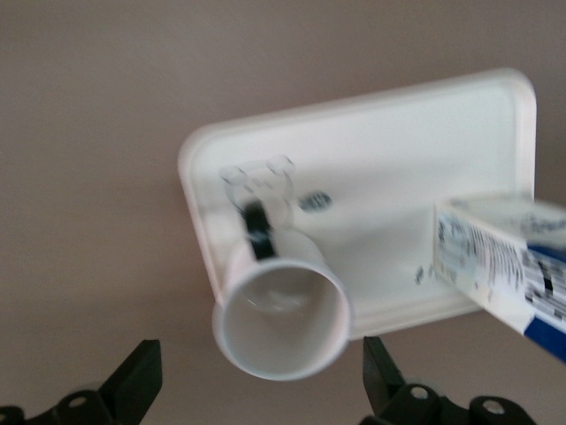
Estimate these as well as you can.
What's the horizontal offset of the cup located at (281,320) from the tool tip in this view, in millimetres?
Answer: 6 millimetres right
For this image, determine the depth of the cup located at (281,320).
A) 187 millimetres
B) 319 millimetres
C) 543 millimetres
D) 110 millimetres
Answer: B) 319 millimetres
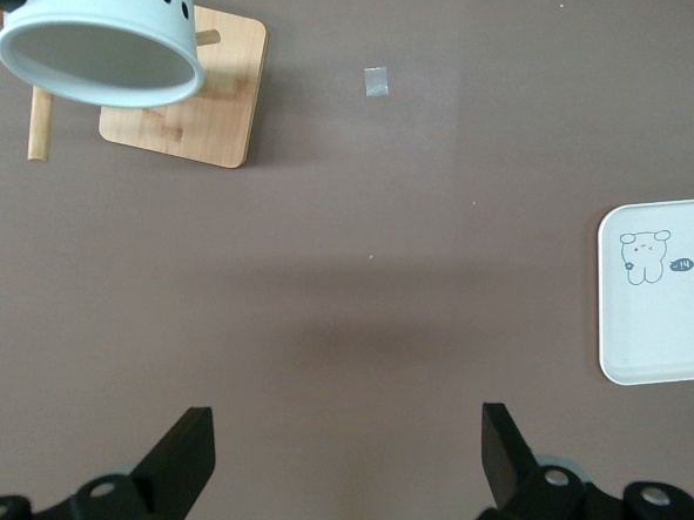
What's the horizontal offset of the cup located at (95,6) from the tool tip in this view?
A) 122 millimetres right
B) 122 millimetres left
Answer: B) 122 millimetres left
For this image, determine the depth of the cup located at (95,6).
A) 423 millimetres
B) 211 millimetres
C) 848 millimetres
Answer: B) 211 millimetres
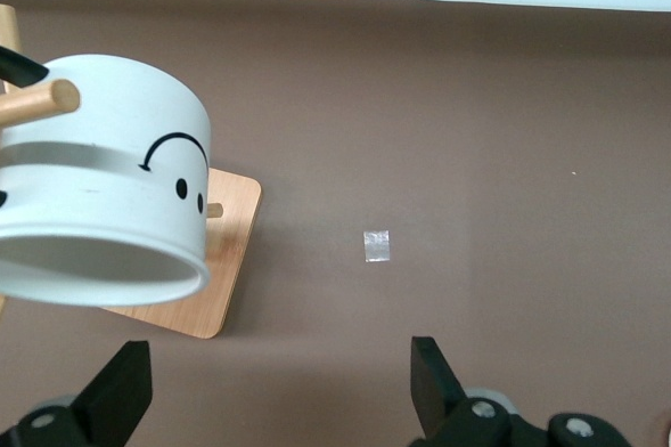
What's the horizontal offset of the cup located at (88,205) from the tool tip in this view?
A) 66 millimetres left
B) 66 millimetres right
Answer: A) 66 millimetres left
For this image, determine the depth of the cup located at (88,205).
A) 79 millimetres
B) 289 millimetres
C) 151 millimetres
D) 552 millimetres
Answer: C) 151 millimetres
